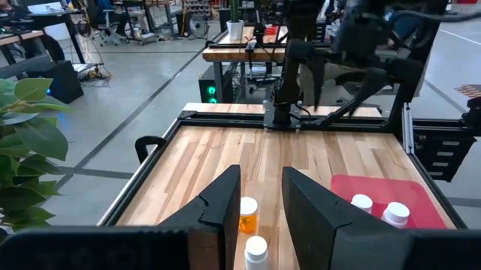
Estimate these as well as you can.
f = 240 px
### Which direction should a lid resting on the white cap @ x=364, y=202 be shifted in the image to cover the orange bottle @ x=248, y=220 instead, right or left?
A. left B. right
A

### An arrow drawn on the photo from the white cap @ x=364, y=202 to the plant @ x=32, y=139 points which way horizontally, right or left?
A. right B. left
B

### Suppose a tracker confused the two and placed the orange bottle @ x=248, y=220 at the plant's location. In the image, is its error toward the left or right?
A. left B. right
A

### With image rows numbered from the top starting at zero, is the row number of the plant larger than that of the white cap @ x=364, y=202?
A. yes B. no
B

